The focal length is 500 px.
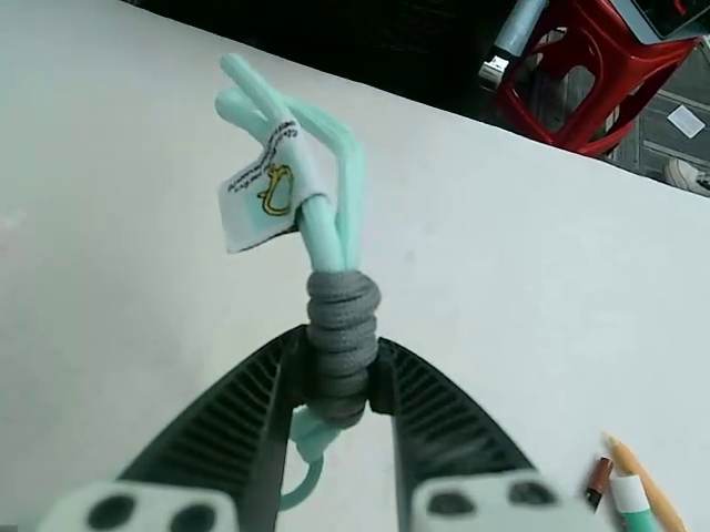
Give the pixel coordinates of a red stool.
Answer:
[588, 78]

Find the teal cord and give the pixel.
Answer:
(322, 124)

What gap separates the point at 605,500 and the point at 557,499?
0.347 metres

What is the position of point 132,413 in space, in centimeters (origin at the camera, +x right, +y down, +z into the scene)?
(-15.0, 9.5, 32.3)

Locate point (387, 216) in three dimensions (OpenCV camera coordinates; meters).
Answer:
(0.017, -0.041, 0.409)

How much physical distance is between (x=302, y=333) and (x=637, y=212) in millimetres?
426

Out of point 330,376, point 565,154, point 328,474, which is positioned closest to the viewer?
point 330,376

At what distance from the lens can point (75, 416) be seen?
0.316m

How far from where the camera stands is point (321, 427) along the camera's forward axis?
0.441 ft

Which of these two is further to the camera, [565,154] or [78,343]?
[565,154]

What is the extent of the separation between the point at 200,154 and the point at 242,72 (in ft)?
0.878

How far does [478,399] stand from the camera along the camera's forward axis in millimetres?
368

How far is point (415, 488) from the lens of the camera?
80 mm

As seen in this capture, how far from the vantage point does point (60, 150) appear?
0.377m

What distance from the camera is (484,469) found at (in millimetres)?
83

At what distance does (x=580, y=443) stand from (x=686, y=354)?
0.424 ft

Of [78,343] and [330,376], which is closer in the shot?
[330,376]

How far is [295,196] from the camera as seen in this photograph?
12.5 cm

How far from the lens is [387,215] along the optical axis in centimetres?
40.9
